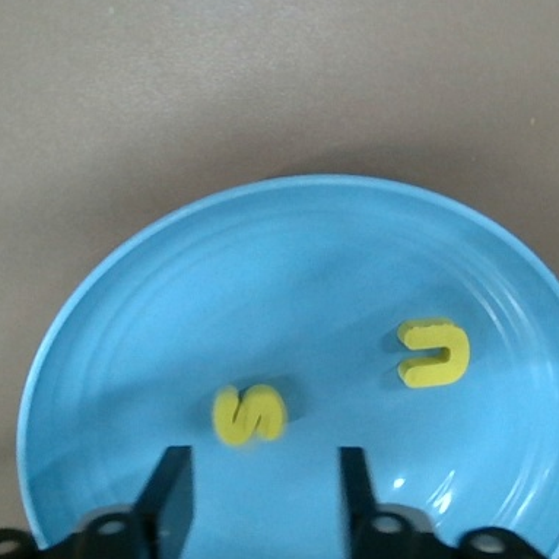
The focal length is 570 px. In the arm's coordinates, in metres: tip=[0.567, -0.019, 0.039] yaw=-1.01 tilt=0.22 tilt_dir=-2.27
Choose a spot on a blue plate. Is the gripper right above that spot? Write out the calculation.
Blue plate: pixel (280, 282)
Going straight down, the gripper lands at: (263, 419)
Offset right in the picture ≈ 0.008 m
Offset up in the picture ≈ 0.046 m
Picture right, in the arm's axes = (cos(yaw), sin(yaw)) = (cos(-1.01), sin(-1.01)) = (0.532, -0.847)
Picture up, in the arm's axes = (-sin(yaw), cos(yaw)) = (0.847, 0.532)
Move = offset right * picture right + offset up * picture up = 0.008 * (0.532, -0.847) + 0.046 * (0.847, 0.532) = (0.043, 0.018) m
Goal = tip + move = (0.567, -0.019) + (0.043, 0.018) = (0.610, -0.001) m
Distance to move = sqrt(0.043^2 + 0.018^2) = 0.047 m
Lined up (within 0.02 m)? 0.047 >= 0.02, so no
